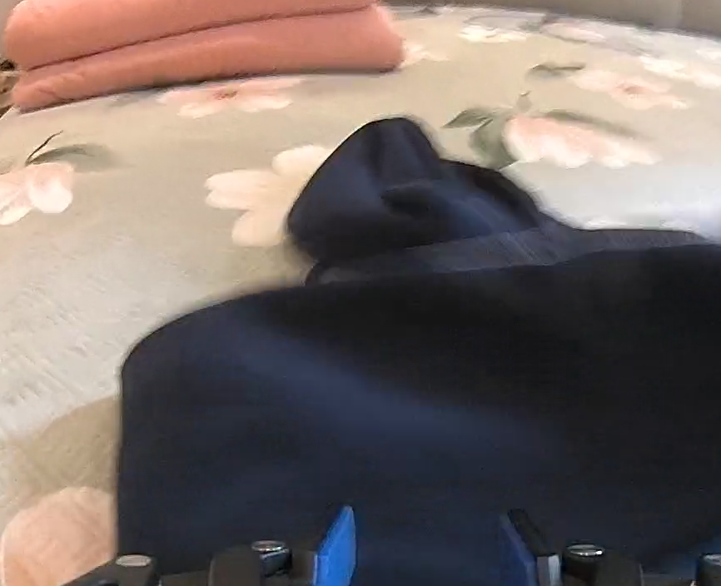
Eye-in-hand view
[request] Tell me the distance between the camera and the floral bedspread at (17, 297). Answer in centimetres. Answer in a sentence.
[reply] The camera's distance to the floral bedspread at (17, 297) comes out to 43 cm.
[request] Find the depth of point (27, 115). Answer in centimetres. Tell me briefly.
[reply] Point (27, 115) has a depth from the camera of 82 cm.
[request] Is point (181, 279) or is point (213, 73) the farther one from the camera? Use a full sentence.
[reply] From the camera's viewpoint, the farther of point (181, 279) and point (213, 73) is point (213, 73).
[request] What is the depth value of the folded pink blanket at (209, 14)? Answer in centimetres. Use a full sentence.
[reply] Relative to the camera, the folded pink blanket at (209, 14) sits at a depth of 84 cm.
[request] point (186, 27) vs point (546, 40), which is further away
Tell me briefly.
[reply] For point (186, 27) versus point (546, 40), the deeper object is point (546, 40).
